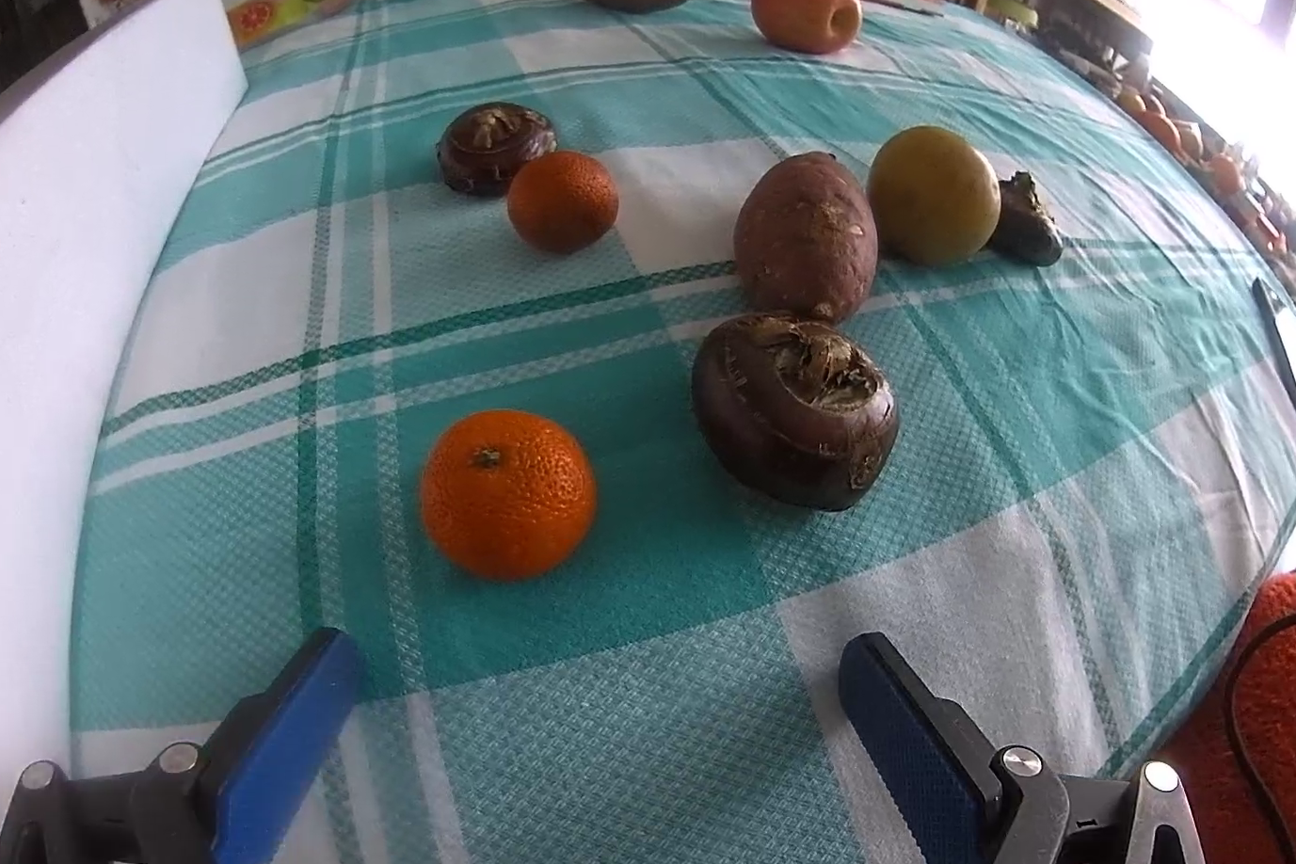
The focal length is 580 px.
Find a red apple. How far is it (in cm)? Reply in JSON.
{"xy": [808, 6], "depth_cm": 23.7}
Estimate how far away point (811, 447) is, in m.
0.106
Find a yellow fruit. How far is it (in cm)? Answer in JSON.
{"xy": [933, 192], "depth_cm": 14.3}
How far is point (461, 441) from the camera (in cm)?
10.7
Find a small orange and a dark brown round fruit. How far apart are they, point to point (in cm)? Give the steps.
Small orange: pixel (509, 486), depth: about 10.2 cm
Dark brown round fruit: pixel (797, 413), depth: about 10.7 cm
Gap across the image: about 5.6 cm
Depth gap = 10.7 - 10.2 = 0.5 cm
Distance = sqrt(gap across the image^2 + depth gap^2) = sqrt(5.6^2 + 0.5^2) = 5.6 cm
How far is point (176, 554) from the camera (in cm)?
11.9
